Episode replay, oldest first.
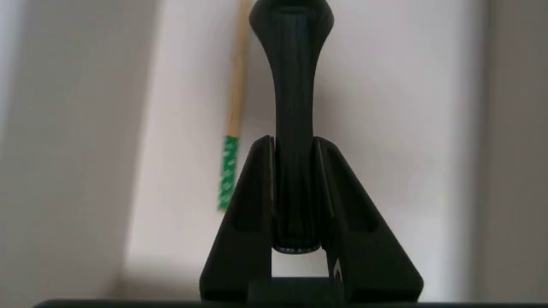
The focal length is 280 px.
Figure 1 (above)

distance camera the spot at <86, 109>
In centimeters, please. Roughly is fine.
Around 22 cm
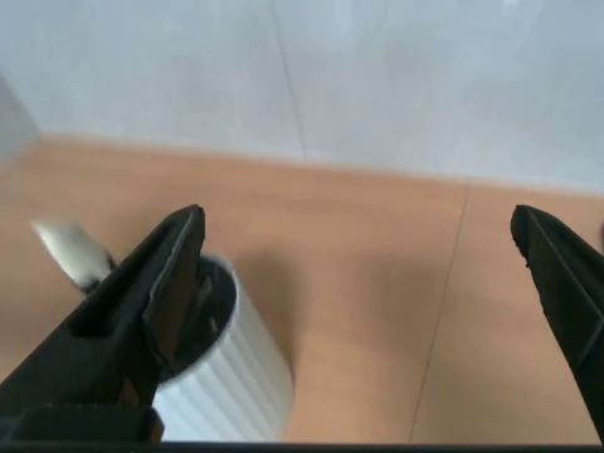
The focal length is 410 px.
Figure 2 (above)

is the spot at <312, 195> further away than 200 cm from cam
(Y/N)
N
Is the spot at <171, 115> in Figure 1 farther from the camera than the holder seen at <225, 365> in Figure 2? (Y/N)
N
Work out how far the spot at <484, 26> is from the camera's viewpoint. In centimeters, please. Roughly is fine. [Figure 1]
Around 25 cm
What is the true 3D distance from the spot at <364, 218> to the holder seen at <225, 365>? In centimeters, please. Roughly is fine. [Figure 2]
Around 43 cm
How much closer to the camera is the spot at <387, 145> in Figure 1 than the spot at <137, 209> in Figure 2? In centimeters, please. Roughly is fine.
62 cm
